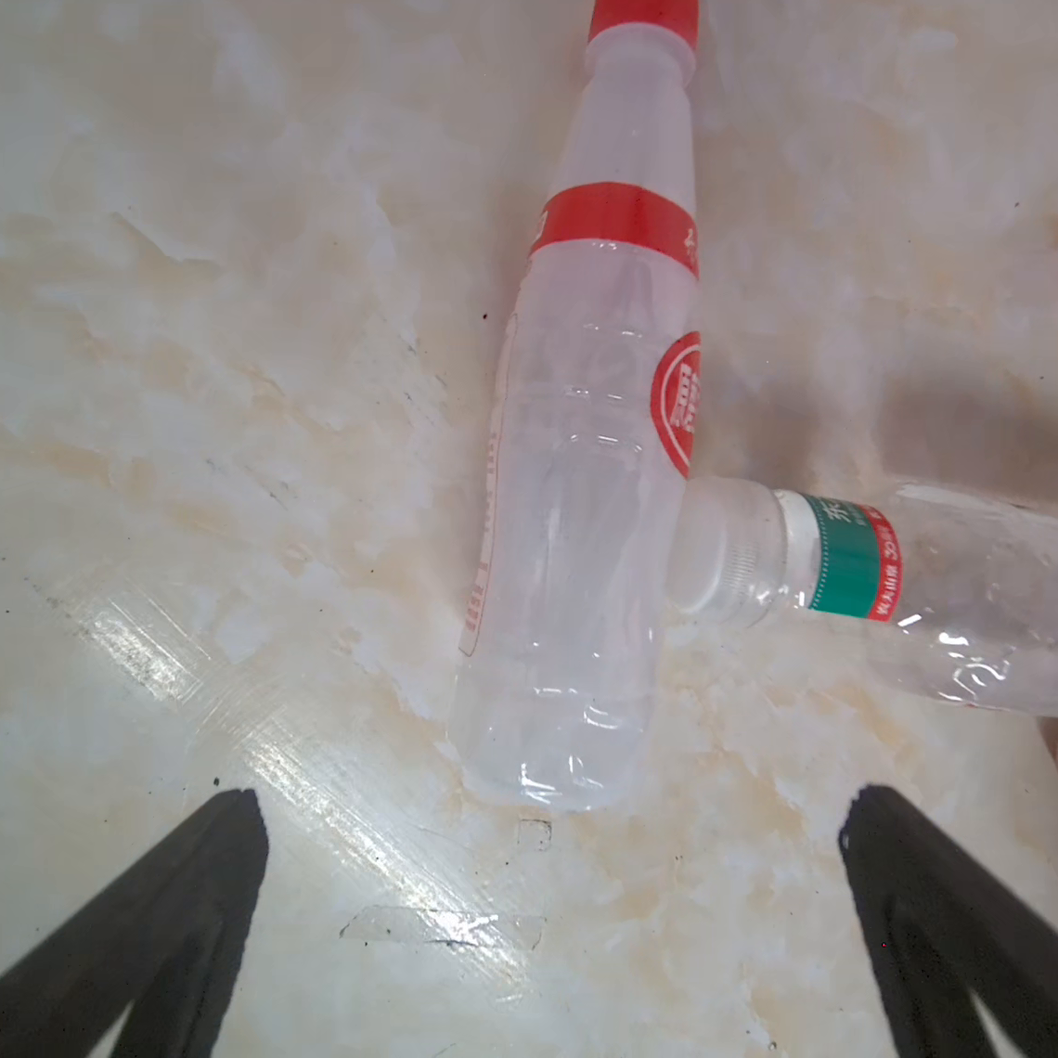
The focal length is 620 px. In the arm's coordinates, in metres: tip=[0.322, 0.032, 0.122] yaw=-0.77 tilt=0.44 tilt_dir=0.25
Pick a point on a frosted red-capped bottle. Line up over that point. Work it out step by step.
Frosted red-capped bottle: pixel (593, 483)
Going straight down, the gripper lands at: (489, 678)
Gap right in the picture ≈ 0.025 m
Gap up in the picture ≈ 0.044 m
Picture right, in the arm's axes = (cos(yaw), sin(yaw)) = (cos(-0.77), sin(-0.77)) = (0.718, -0.696)
Picture up, in the arm's axes = (-sin(yaw), cos(yaw)) = (0.696, 0.718)
Move = gap right × picture right + gap up × picture up = 0.025 × (0.718, -0.696) + 0.044 × (0.696, 0.718) = (0.049, 0.014) m
Goal = tip + move = (0.322, 0.032) + (0.049, 0.014) = (0.371, 0.046) m
Length of the move = √(0.049² + 0.014²) = 0.051 m
Already lined up (within 0.02 m)? 0.051 ≥ 0.02, so no
